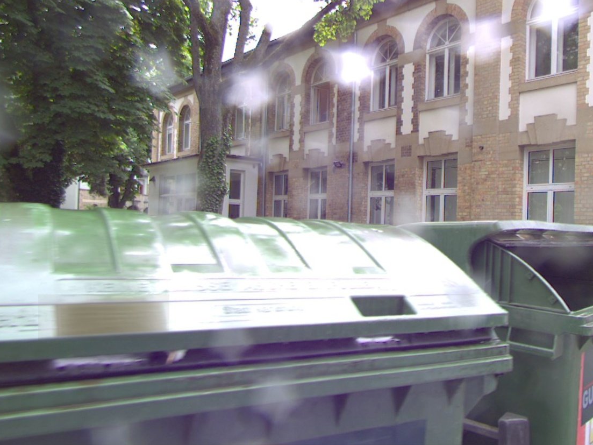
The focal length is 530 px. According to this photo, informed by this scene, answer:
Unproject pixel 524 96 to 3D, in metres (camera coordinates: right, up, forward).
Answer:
(5.43, 2.68, 11.14)

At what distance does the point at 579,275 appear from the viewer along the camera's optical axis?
256 cm

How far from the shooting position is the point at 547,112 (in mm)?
10568

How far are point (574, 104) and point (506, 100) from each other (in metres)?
1.58

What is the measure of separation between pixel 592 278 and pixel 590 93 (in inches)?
360

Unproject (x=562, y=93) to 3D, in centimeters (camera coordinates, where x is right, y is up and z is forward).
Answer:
(591, 257, 1042)

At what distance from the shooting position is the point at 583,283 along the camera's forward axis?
2.52m

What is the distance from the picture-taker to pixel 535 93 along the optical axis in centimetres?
1092

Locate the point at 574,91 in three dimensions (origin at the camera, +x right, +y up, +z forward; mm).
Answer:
(6030, 2577, 10198)

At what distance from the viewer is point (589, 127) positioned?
32.6ft

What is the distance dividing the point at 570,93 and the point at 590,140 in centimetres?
108

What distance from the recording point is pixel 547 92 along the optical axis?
423 inches

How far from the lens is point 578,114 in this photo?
33.2 ft

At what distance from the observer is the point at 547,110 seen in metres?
10.6

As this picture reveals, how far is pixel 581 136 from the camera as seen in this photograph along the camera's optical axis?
33.0 feet
